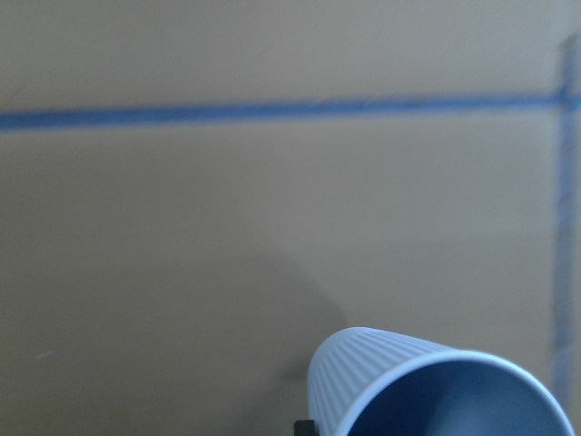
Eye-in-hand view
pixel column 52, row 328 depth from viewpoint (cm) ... 23.5
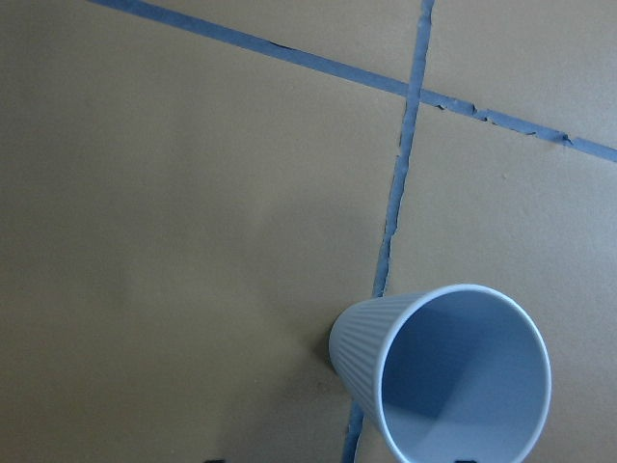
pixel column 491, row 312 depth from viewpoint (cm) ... 21.0
